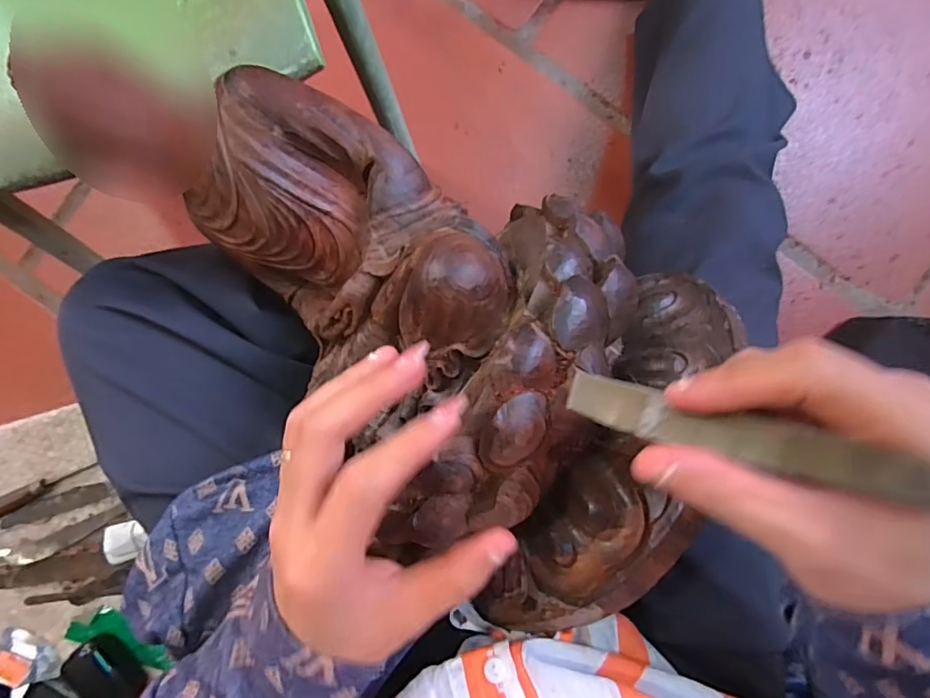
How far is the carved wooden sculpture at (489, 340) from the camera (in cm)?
28.5
